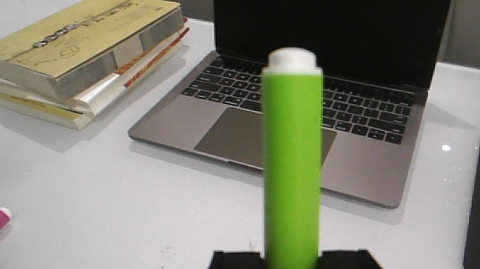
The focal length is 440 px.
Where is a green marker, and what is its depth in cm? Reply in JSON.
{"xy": [291, 76], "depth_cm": 9.6}
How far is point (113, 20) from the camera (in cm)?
56.8
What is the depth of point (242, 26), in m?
0.60
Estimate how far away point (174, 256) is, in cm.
38.3
